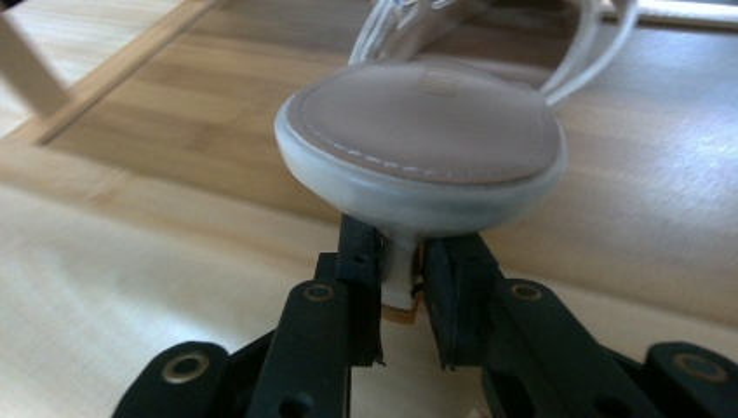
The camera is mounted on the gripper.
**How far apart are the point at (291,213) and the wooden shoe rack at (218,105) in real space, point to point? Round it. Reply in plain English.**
My estimate is 0.09 m.

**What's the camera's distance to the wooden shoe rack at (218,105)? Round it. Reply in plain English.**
The camera is 0.20 m from the wooden shoe rack at (218,105).

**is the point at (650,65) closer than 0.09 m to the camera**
No

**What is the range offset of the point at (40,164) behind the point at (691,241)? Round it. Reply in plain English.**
Depth difference is 0.04 m.

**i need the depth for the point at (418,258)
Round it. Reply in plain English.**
Close to 0.09 m.

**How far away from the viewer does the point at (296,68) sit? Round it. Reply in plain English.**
It's about 0.21 m away.

